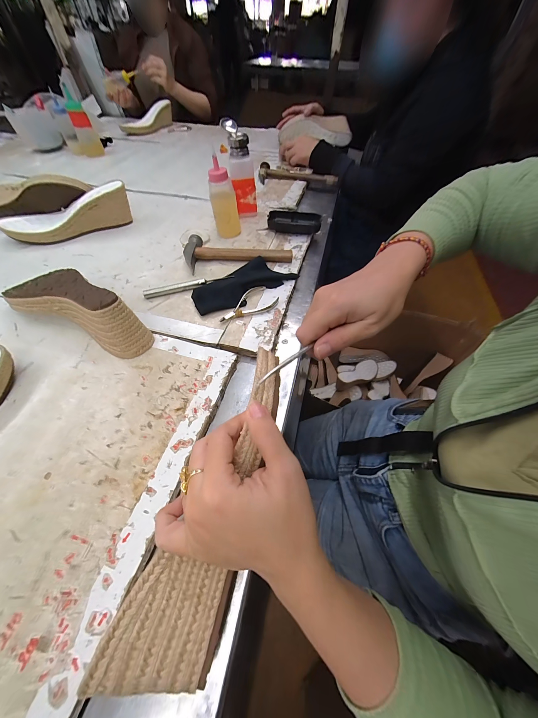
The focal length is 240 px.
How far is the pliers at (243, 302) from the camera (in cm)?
37.4
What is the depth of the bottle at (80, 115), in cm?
75.2
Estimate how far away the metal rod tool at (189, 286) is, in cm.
40.3
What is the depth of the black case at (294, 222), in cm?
51.8
